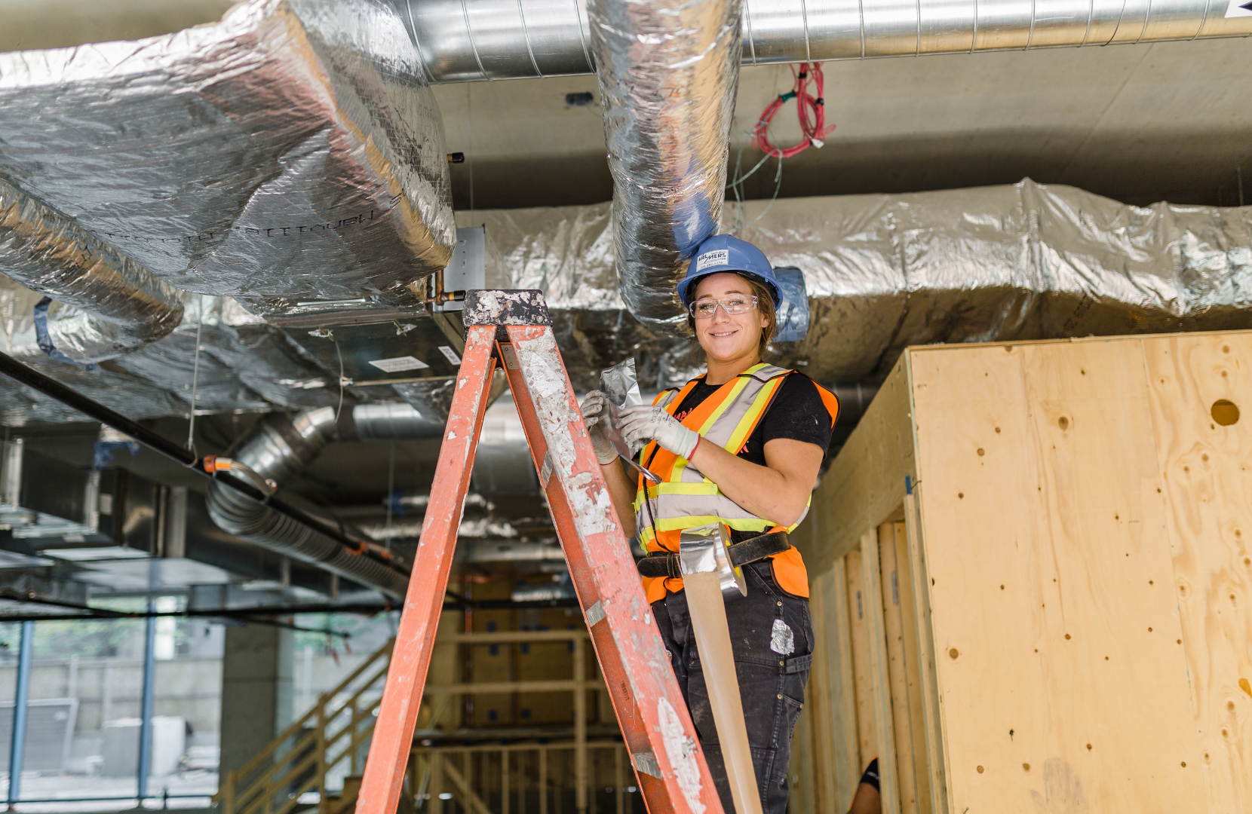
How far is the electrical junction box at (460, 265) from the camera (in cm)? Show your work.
Edge pixels: (457, 228), (457, 311)
Physical span ≈ 23.4 cm
Apparent span = 311 - 228 = 83 px
Focal length ≈ 910 px
Depth = focal length × physical span / apparent span = 910 × 23.4 / 83 = 256.6 cm
